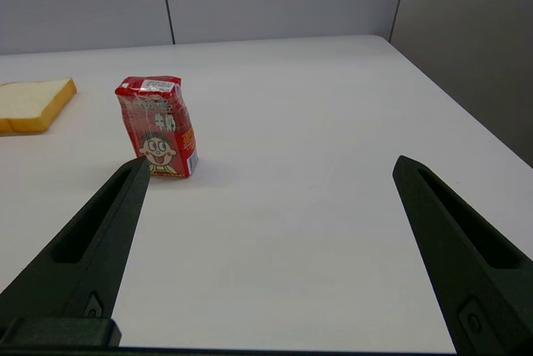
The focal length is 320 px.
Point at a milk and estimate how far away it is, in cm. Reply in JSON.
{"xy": [157, 125], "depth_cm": 25.5}
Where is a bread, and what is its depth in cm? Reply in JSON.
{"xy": [8, 106], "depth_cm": 38.2}
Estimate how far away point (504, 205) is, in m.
0.241
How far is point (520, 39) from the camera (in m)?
0.584
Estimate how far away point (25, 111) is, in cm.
37.2
